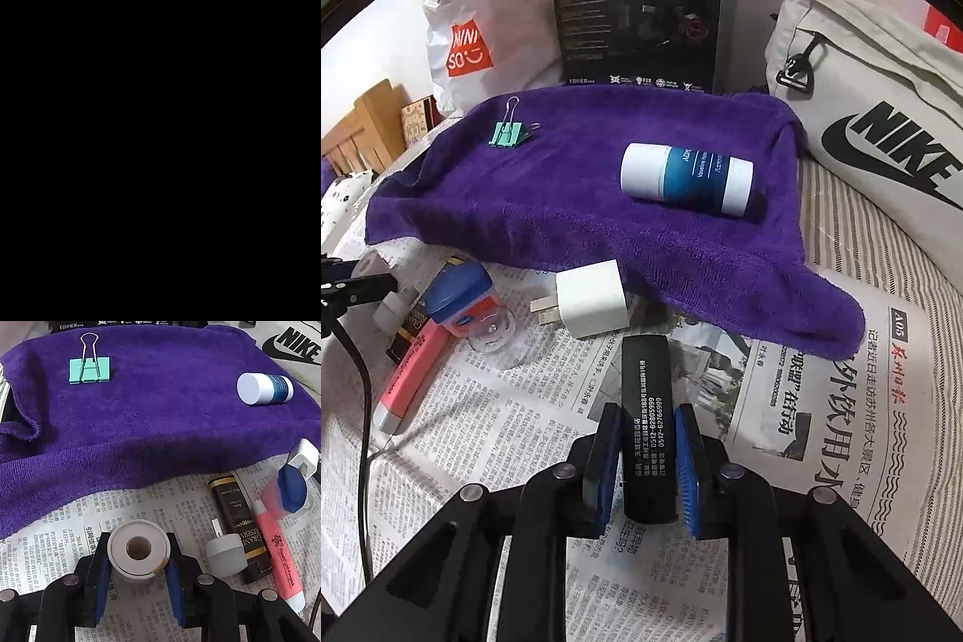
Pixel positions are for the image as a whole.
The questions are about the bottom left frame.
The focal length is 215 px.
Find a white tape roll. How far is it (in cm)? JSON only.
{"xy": [139, 549], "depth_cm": 10.6}
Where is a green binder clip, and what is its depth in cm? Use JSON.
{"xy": [90, 370], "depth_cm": 19.2}
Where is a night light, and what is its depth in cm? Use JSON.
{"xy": [224, 553], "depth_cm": 10.9}
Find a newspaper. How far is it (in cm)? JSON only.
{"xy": [18, 557], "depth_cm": 11.5}
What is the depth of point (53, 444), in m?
0.154
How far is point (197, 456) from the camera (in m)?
0.138
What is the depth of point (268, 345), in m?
0.256
